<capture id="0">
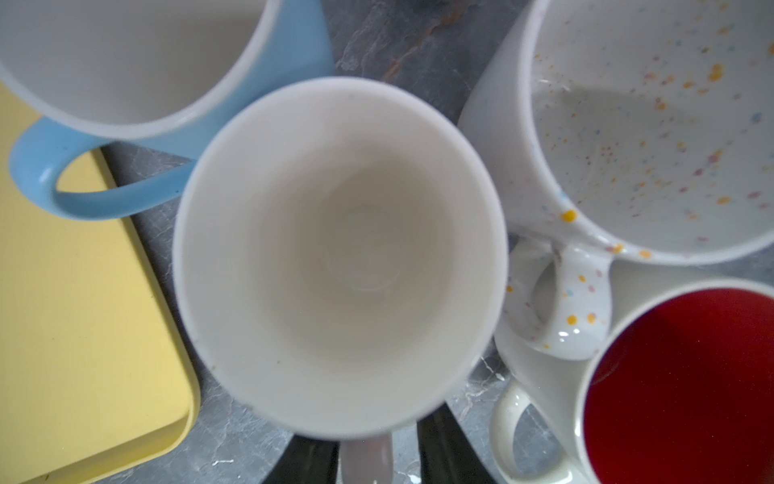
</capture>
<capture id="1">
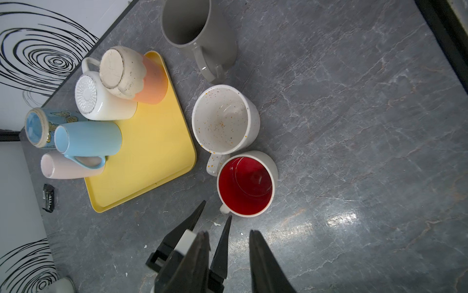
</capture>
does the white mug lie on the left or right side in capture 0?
right
